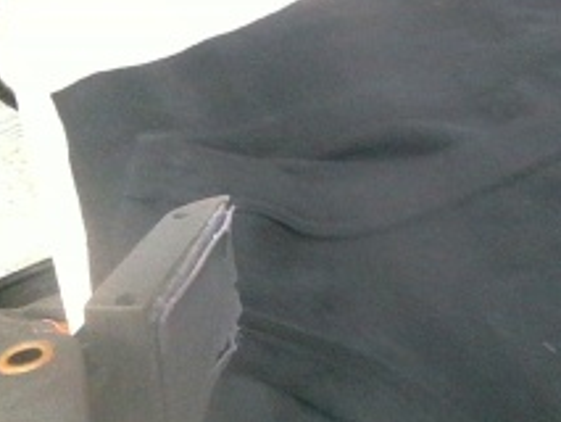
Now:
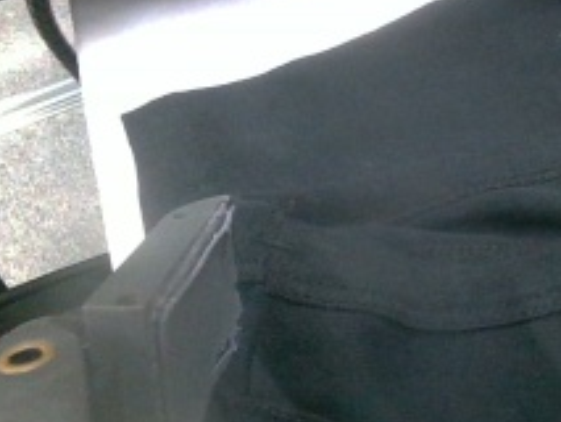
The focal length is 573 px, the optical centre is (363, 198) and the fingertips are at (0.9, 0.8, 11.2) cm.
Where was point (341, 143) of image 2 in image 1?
[250, 100]
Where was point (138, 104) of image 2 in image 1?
[66, 83]
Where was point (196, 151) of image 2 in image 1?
[120, 116]
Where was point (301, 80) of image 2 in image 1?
[214, 53]
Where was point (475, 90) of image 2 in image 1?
[365, 51]
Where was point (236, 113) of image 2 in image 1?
[158, 83]
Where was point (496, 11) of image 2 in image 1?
out of view
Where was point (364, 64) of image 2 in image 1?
[270, 37]
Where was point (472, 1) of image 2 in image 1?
out of view
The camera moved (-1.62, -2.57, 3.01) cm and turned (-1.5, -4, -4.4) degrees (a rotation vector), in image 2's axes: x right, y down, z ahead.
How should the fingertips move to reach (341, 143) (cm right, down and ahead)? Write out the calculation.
Match in image 1: (250, 100)
Lens distortion: small
With the camera's turn undone = (250, 100) rotated by (1.5, 4, 4.4) degrees = (299, 79)
Parallax in y = 79 - 143 = -64 px
Pixels from centre = 79 - 198 = -119 px
Depth = (focal length * move down - pixels from centre * move ahead) / parallax = (573 * (-2.57) - (-119) * 3.01) / (-64) = (-1472.61 - (-358.19)) / (-64) = -1114.42 / (-64) = 17.4 cm
Right of the camera = (x - centre x) * depth / focal length = (341 - 363) * 17.4 / 573 = -0.7 cm
Down from the camera = (y - centre y) * depth / focal length = (143 - 198) * 17.4 / 573 = -1.7 cm
Offset = (right, down, depth) - fingertips = (-0.7, -1.7, 17.4) - (0.9, 0.8, 11.2) = (-1.6, -2.5, 6.2) cm
Would closing now pinch that exact spot? no
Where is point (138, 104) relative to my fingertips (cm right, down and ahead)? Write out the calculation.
Match in image 1: (66, 83)
Lens distortion: small
With the camera's turn undone = (66, 83) rotated by (1.5, 4, 4.4) degrees = (123, 51)
Parallax in y = 51 - 104 = -53 px
Pixels from centre = 51 - 198 = -147 px
Depth = (focal length * move down - pixels from centre * move ahead) / parallax = (573 * (-2.57) - (-147) * 3.01) / (-53) = (-1472.61 - (-442.47)) / (-53) = -1030.14 / (-53) = 19.4 cm
Right of the camera = (x - centre x) * depth / focal length = (138 - 363) * 19.4 / 573 = -7.6 cm
Down from the camera = (y - centre y) * depth / focal length = (104 - 198) * 19.4 / 573 = -3.2 cm
Offset = (right, down, depth) - fingertips = (-7.6, -3.2, 19.4) - (0.9, 0.8, 11.2) = (-8.5, -4.0, 8.2) cm
Would closing now pinch that exact spot? no
